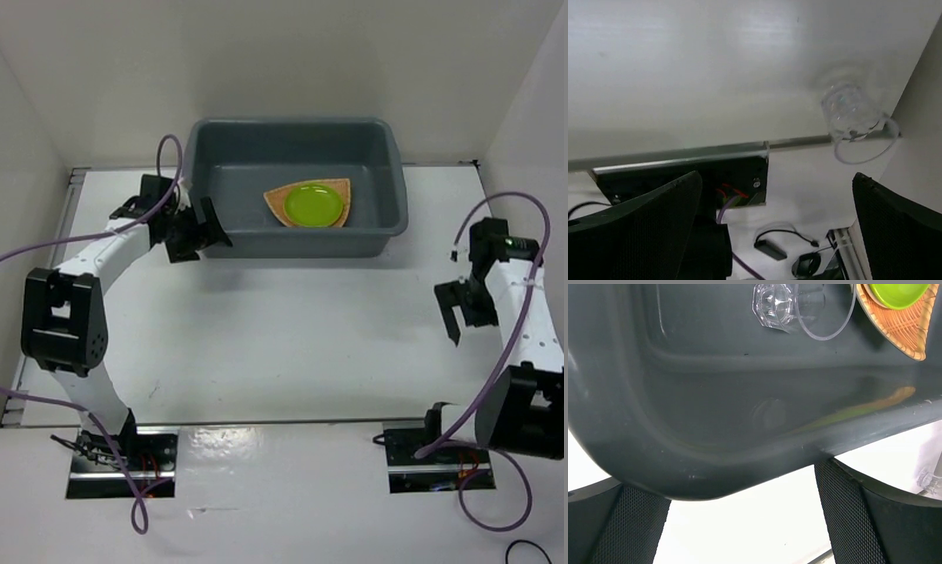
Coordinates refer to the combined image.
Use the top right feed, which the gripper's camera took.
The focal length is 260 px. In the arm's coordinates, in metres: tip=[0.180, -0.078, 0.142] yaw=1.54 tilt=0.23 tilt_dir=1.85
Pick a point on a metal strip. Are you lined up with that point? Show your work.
Metal strip: at (794, 143)
Going straight down, the gripper lands at: (749, 63)
Offset right in the picture: about 0.046 m
Offset up in the picture: about -0.119 m
Picture right, in the arm's axes = (cos(yaw), sin(yaw)) = (cos(1.54), sin(1.54)) = (0.031, 1.000)
Picture up, in the arm's axes = (-sin(yaw), cos(yaw)) = (-1.000, 0.031)
Move = offset right * picture right + offset up * picture up = 0.046 * (0.031, 1.000) + (-0.119) * (-1.000, 0.031) = (0.120, 0.042) m
Goal = tip + move = (0.180, -0.078) + (0.120, 0.042) = (0.300, -0.036) m
Length of the move = sqrt(0.120^2 + 0.042^2) = 0.127 m
Lined up (within 0.02 m)? 0.127 >= 0.02, so no
